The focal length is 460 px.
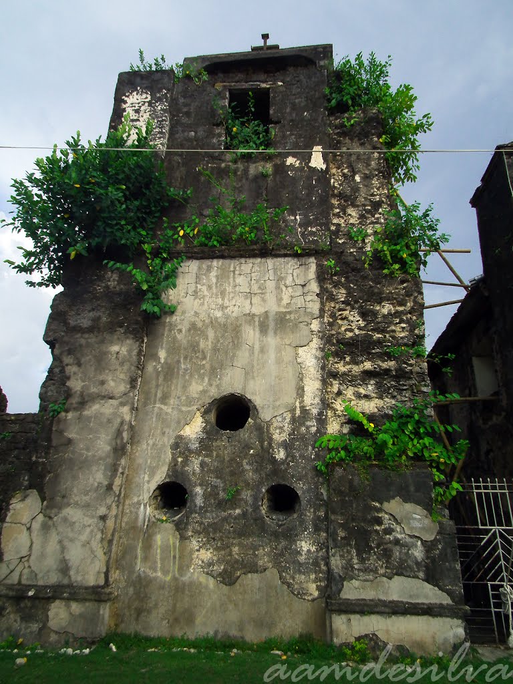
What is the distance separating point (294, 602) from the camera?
14.9ft

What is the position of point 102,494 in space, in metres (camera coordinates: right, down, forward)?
(-1.66, 1.65, 5.00)

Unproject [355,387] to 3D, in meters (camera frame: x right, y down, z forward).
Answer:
(1.14, 0.52, 5.31)

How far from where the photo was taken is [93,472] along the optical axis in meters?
5.10

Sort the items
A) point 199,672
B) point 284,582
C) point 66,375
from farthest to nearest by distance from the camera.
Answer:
point 66,375 > point 284,582 > point 199,672

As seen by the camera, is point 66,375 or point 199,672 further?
point 66,375

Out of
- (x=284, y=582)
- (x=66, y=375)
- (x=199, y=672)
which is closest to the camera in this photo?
(x=199, y=672)

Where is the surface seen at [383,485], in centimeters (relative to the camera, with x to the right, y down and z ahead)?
(130, 147, 473)

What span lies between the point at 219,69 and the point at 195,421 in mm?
5844

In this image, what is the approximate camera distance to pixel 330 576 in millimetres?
4469

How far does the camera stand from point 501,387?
774cm

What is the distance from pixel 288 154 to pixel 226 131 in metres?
1.18

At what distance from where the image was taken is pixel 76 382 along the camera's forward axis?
218 inches

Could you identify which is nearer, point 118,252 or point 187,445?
point 187,445

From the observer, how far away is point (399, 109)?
6.68 m

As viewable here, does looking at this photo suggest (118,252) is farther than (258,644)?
Yes

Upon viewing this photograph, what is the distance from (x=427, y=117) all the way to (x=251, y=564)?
6.38 m

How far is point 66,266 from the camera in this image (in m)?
6.18

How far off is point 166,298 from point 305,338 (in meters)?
1.87

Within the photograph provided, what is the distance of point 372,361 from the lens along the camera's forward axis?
539cm

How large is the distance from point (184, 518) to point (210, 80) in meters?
6.63

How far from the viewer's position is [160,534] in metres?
4.90

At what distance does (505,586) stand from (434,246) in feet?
12.6
